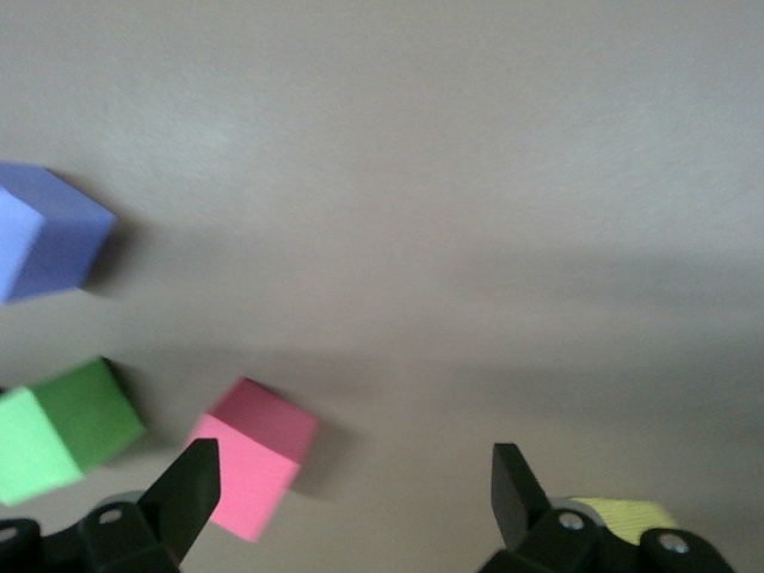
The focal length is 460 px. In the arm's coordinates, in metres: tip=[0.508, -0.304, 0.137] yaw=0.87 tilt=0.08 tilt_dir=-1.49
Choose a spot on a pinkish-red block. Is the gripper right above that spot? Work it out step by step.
Pinkish-red block: pixel (264, 435)
Spot straight below the gripper: (383, 354)
Offset right in the picture ≈ -0.067 m
Offset up in the picture ≈ -0.034 m
Picture right, in the arm's axes = (cos(yaw), sin(yaw)) = (cos(0.87), sin(0.87)) = (0.645, 0.764)
Picture up, in the arm's axes = (-sin(yaw), cos(yaw)) = (-0.764, 0.645)
Move = offset right × picture right + offset up × picture up = -0.067 × (0.645, 0.764) + (-0.034) × (-0.764, 0.645) = (-0.017, -0.073) m
Target = tip + move = (0.508, -0.304) + (-0.017, -0.073) = (0.491, -0.377) m
Distance to move = √((-0.017)² + (-0.073)²) = 0.075 m
Lined up (within 0.02 m)? 0.075 ≥ 0.02, so no
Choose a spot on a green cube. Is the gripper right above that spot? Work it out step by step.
Green cube: pixel (69, 423)
Spot straight below the gripper: (383, 354)
Offset right in the picture ≈ -0.185 m
Offset up in the picture ≈ -0.028 m
Picture right, in the arm's axes = (cos(yaw), sin(yaw)) = (cos(0.87), sin(0.87)) = (0.645, 0.764)
Picture up, in the arm's axes = (-sin(yaw), cos(yaw)) = (-0.764, 0.645)
Move = offset right × picture right + offset up × picture up = -0.185 × (0.645, 0.764) + (-0.028) × (-0.764, 0.645) = (-0.098, -0.159) m
Target = tip + move = (0.508, -0.304) + (-0.098, -0.159) = (0.410, -0.463) m
Distance to move = √((-0.098)² + (-0.159)²) = 0.187 m
Lined up (within 0.02 m)? 0.187 ≥ 0.02, so no
